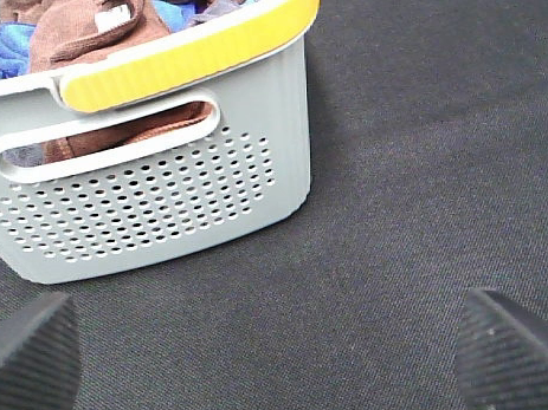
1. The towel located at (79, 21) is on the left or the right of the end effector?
left
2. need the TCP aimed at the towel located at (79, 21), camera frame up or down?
up
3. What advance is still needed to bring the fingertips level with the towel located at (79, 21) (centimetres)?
38.4 centimetres
